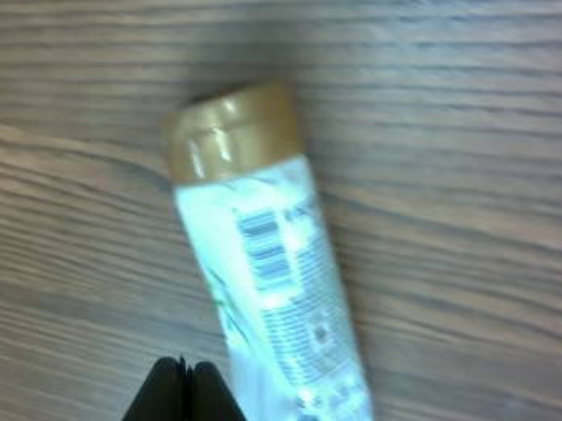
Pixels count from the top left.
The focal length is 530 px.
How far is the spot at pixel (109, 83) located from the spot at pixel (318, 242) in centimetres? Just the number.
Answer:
10.8
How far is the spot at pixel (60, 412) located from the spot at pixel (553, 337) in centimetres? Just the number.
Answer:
21.6
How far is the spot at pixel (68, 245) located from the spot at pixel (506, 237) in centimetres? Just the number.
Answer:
17.8
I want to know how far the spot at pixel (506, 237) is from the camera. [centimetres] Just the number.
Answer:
21.5
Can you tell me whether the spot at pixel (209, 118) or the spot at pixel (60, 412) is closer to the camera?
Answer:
spot at pixel (209, 118)
